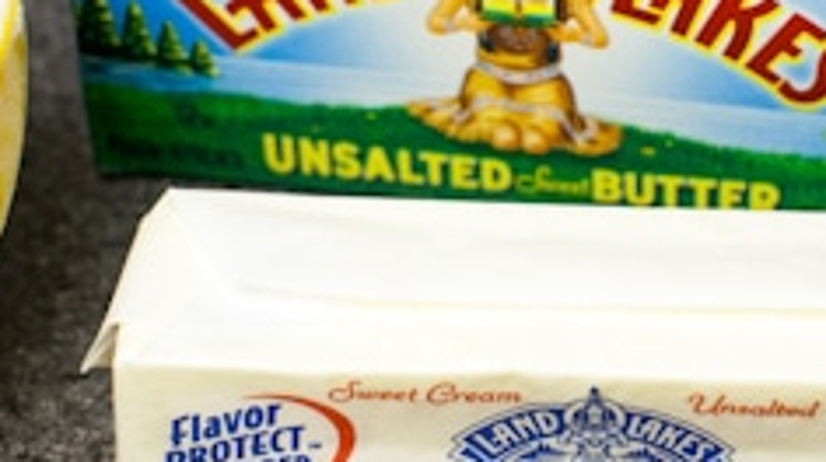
From the viewpoint of this photo, the stick of butter at (610,379) is 52.3 cm away.
Measured from the camera, the land o lakes logo at (593,446) is 53.0 cm away.
Between the land o lakes logo at (593,446) and the stick of butter at (610,379), the distance is 1.1 cm.
